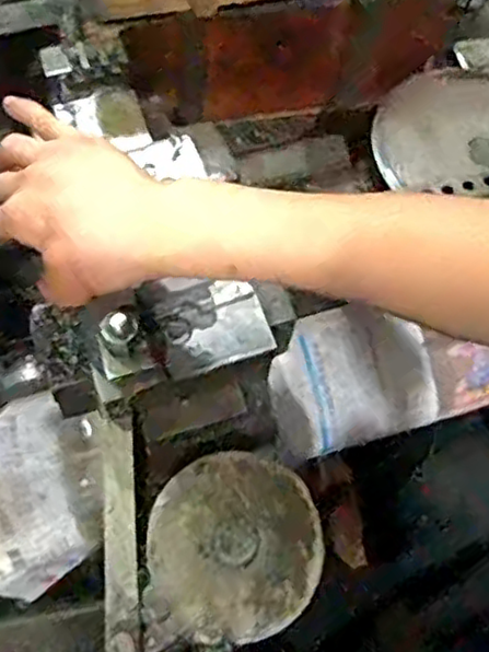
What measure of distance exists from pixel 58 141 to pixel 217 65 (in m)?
0.341

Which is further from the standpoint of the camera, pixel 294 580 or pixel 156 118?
pixel 156 118

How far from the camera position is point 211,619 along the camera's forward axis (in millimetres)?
427

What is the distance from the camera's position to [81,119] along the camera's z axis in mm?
566

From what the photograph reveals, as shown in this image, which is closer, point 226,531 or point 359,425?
point 226,531

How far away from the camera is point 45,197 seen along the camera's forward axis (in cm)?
37.6

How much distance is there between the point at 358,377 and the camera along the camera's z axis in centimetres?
64.9

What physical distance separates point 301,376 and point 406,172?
193 mm

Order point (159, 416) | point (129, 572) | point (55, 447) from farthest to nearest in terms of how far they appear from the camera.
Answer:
point (55, 447)
point (159, 416)
point (129, 572)

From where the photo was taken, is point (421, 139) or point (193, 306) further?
point (421, 139)

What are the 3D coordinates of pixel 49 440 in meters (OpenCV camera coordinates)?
(-0.156, 0.089, 0.599)

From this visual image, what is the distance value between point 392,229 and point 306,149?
284mm

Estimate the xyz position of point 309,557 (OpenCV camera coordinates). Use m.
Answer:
(0.036, 0.129, 0.440)

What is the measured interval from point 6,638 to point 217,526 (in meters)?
0.881

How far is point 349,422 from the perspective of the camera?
64.6 cm

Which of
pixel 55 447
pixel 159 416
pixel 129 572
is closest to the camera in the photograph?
pixel 129 572

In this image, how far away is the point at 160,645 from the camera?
16.34 inches

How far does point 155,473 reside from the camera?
0.471m

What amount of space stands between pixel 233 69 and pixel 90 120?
19.3 centimetres

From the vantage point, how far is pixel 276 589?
436 mm

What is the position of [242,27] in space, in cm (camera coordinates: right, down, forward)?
(-0.2, -28.3, 66.9)

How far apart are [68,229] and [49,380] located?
0.170 meters

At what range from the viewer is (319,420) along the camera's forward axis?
25.32 inches
